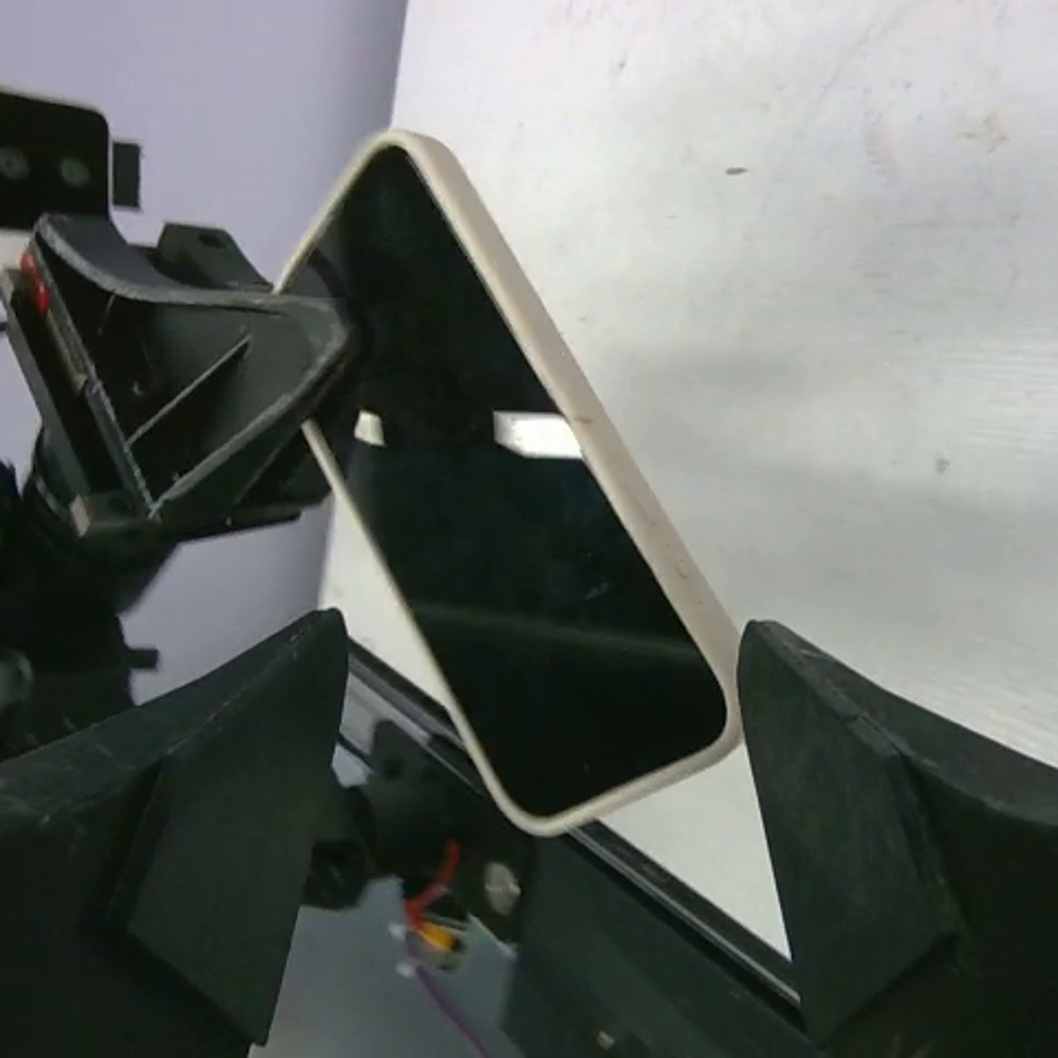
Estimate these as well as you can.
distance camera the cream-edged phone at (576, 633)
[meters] 0.178
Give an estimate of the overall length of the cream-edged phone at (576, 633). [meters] 0.150
